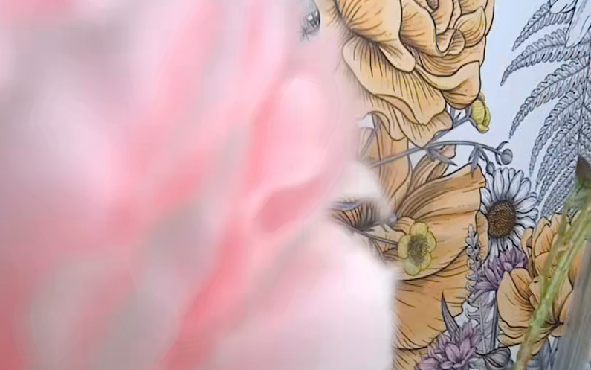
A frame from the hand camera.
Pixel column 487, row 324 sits 69.8 cm from the camera.
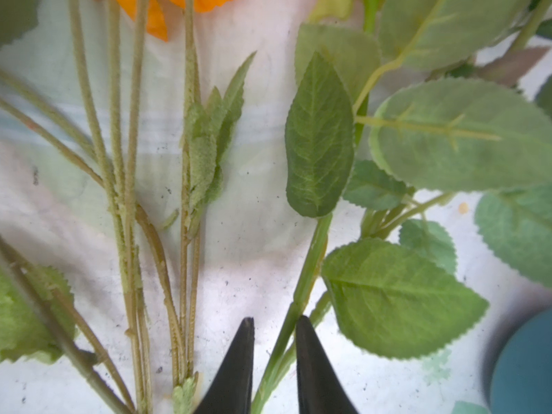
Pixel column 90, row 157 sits 10.6 cm from the camera.
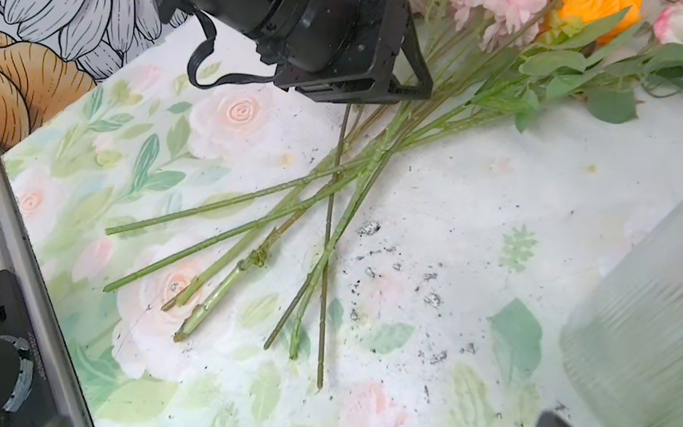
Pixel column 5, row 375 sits 31.3 cm from the camera.
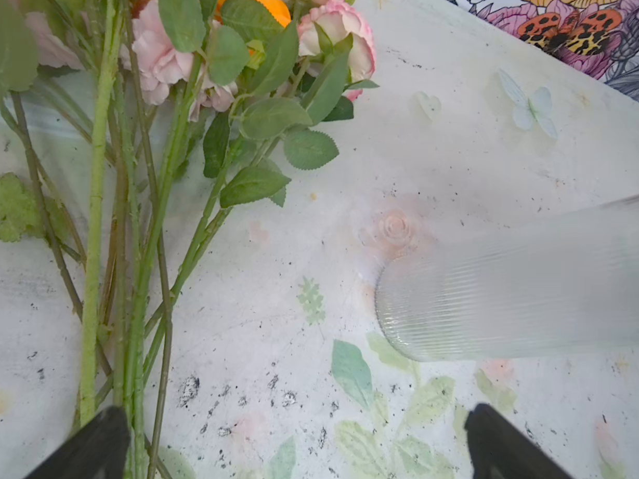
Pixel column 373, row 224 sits 32.6 cm from the camera.
